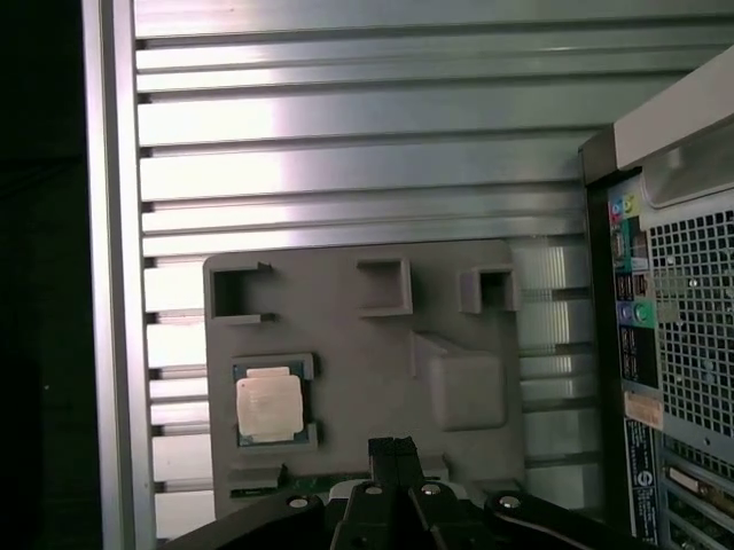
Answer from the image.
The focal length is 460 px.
The spot at pixel (93,44) has a depth from the camera of 327 millimeters.
The segment joining the spot at pixel (93,44) and the spot at pixel (246,378) has a length of 266 millimeters.
The range from the camera to the spot at pixel (246,378) is 301 millimeters.
The camera is separated from the spot at pixel (341,309) by 318 millimeters.
Of the two, the spot at pixel (256,270) and the spot at pixel (52,455), the one nearest the camera is the spot at pixel (256,270).
Of the spot at pixel (522,68) and the spot at pixel (80,202), nearest the camera position is the spot at pixel (522,68).
